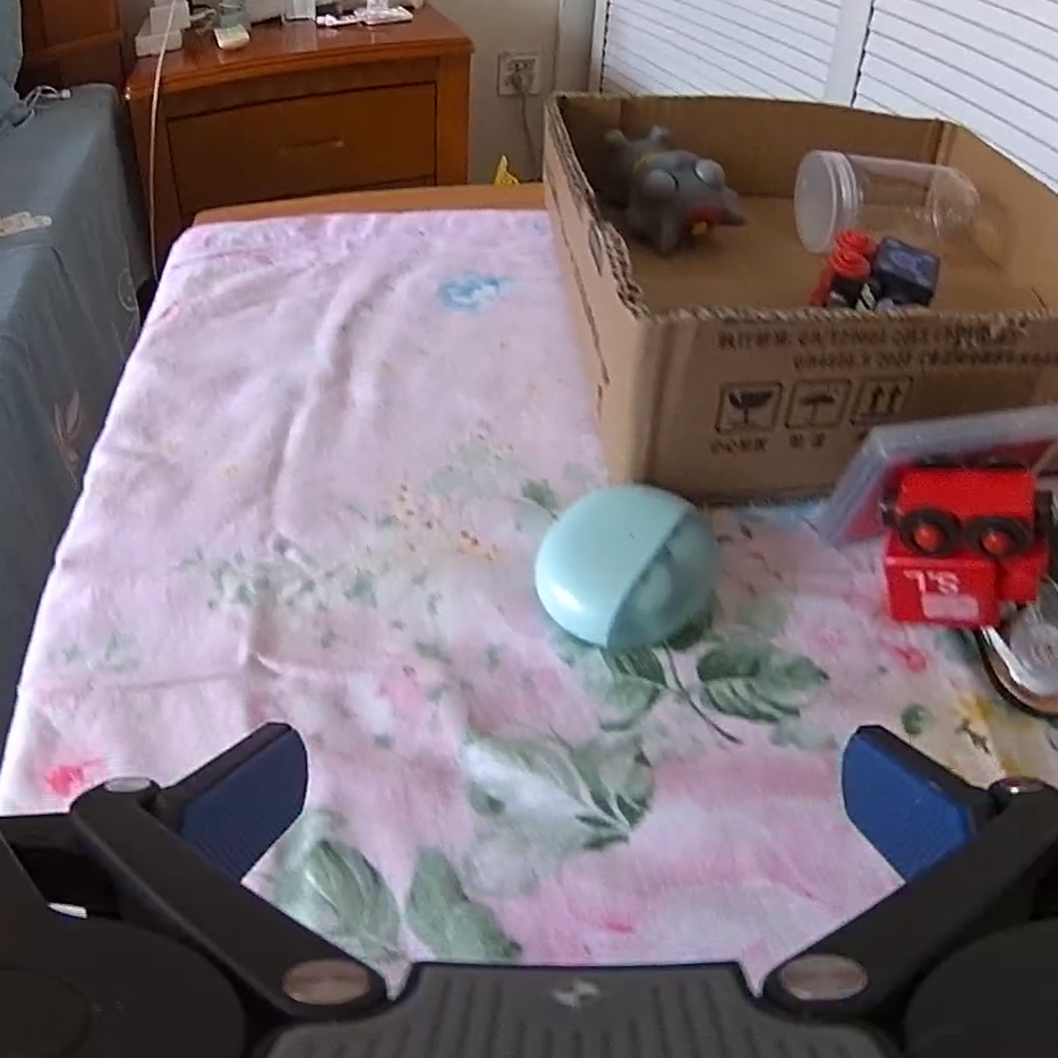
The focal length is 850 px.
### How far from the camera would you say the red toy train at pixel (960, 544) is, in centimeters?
approx. 22.7 centimeters

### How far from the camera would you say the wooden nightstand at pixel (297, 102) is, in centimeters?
approx. 98.1 centimeters

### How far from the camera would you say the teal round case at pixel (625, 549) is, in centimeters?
approx. 24.5 centimeters

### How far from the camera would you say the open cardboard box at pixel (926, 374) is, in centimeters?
approx. 25.9 centimeters

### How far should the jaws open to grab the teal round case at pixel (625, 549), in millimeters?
approx. 57 millimeters

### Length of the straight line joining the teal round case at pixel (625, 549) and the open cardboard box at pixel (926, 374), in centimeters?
approx. 11.7 centimeters

